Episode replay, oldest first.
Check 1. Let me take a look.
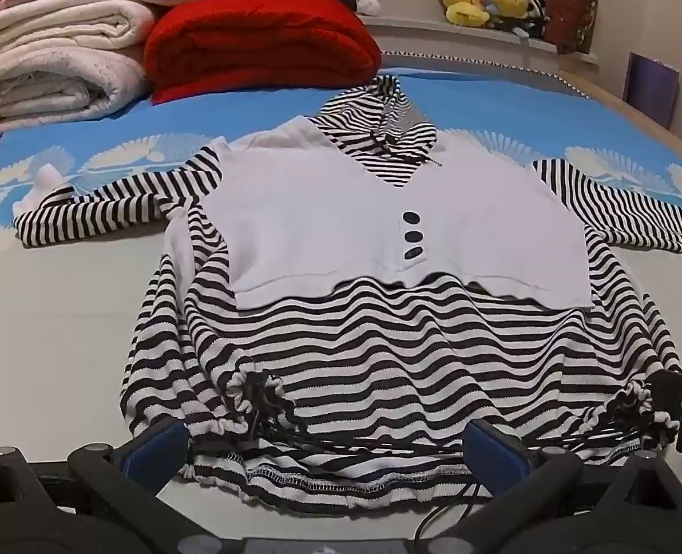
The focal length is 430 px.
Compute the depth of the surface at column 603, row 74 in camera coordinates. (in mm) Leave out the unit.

1332

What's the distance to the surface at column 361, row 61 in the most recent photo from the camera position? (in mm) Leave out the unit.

944

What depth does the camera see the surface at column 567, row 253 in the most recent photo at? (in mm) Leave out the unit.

440

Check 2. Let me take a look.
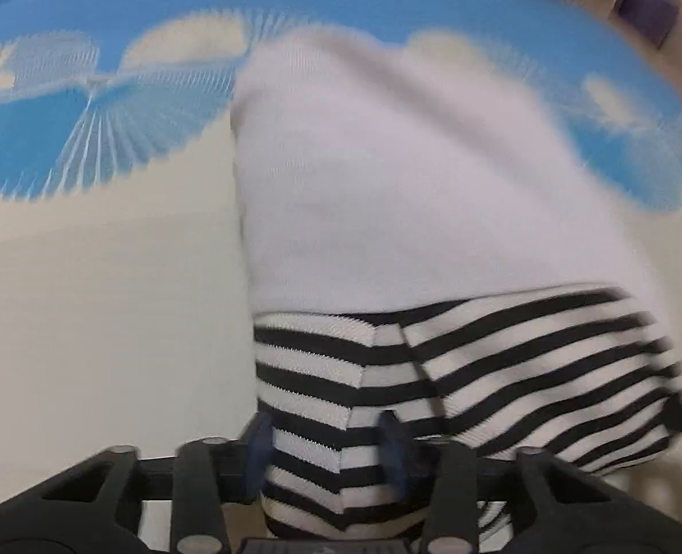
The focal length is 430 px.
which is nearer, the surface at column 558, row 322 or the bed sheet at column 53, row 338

surface at column 558, row 322

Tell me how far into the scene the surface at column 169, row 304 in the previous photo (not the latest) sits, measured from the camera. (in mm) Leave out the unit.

312

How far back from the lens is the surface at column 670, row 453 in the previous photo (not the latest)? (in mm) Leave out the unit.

231

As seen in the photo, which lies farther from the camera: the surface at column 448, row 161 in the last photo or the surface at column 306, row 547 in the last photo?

surface at column 448, row 161 in the last photo

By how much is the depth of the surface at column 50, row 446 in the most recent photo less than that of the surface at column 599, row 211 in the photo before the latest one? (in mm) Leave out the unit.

360

